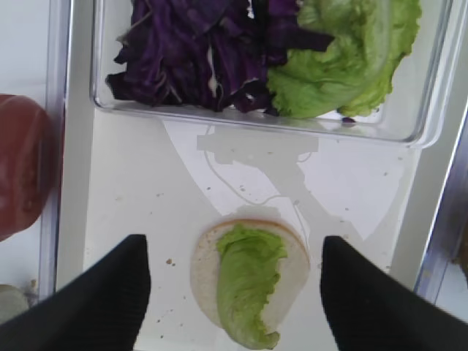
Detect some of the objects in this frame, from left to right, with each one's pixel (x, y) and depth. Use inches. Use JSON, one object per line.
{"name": "round bread slice", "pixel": [13, 303], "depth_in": 10.5}
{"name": "red tomato", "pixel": [26, 139], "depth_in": 8.3}
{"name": "purple cabbage", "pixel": [214, 55], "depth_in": 8.8}
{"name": "green lettuce leaf", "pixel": [248, 273], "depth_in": 9.5}
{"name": "round bread slice", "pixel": [294, 270], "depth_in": 10.2}
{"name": "green lettuce leaf", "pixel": [311, 83], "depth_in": 9.1}
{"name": "green lettuce leaf", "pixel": [406, 14], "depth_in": 8.4}
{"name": "clear plastic container", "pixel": [412, 115], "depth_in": 8.4}

